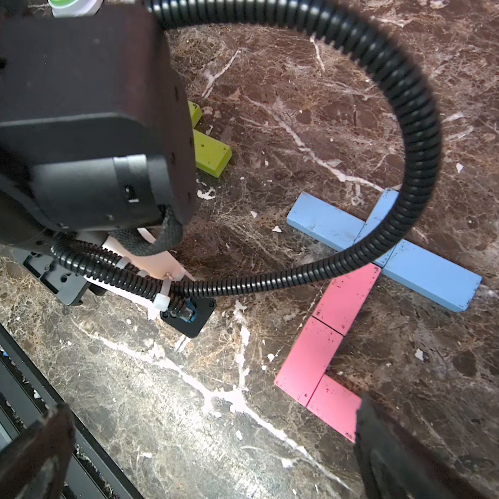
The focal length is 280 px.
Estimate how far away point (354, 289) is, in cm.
23.1
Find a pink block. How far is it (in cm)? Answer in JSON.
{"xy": [333, 404], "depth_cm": 21.5}
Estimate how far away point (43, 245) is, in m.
0.16
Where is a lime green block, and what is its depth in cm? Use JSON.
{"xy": [214, 153], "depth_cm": 29.6}
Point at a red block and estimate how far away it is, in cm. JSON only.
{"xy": [317, 344], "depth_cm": 22.8}
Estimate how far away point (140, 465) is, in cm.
25.2
